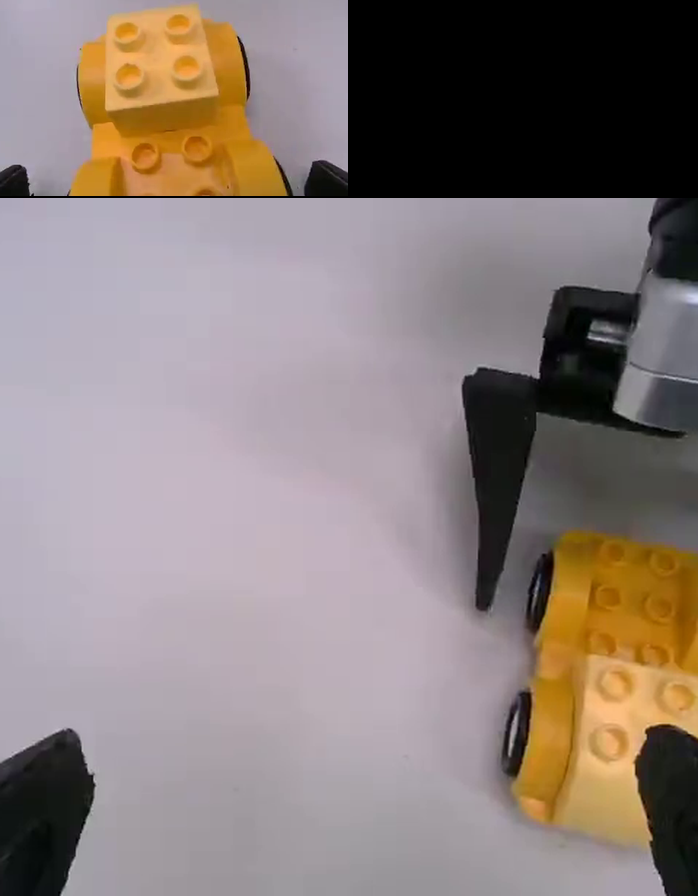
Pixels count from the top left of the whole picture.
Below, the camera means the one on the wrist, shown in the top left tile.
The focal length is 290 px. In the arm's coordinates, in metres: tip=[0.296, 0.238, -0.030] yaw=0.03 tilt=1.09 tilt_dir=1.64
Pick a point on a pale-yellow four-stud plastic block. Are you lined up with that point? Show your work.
Pale-yellow four-stud plastic block: pixel (160, 53)
Going straight down, the gripper lands at: (169, 180)
Gap right in the image ~ 0.000 m
Gap up in the image ~ 0.031 m
Image right, in the arm's axes = (cos(yaw), sin(yaw)) = (cos(0.03), sin(0.03)) = (1.000, 0.030)
Image up, in the arm's axes = (-sin(yaw), cos(yaw)) = (-0.030, 1.000)
Move = gap right * image right + gap up * image up = 0.000 * (1.000, 0.030) + 0.031 * (-0.030, 1.000) = (-0.001, 0.031) m
New position = tip + move = (0.296, 0.238) + (-0.001, 0.031) = (0.295, 0.269) m
Length of the move = sqrt((-0.001)**2 + 0.031**2) = 0.031 m
Lined up (within 0.02 m)? 0.031 >= 0.02, so no
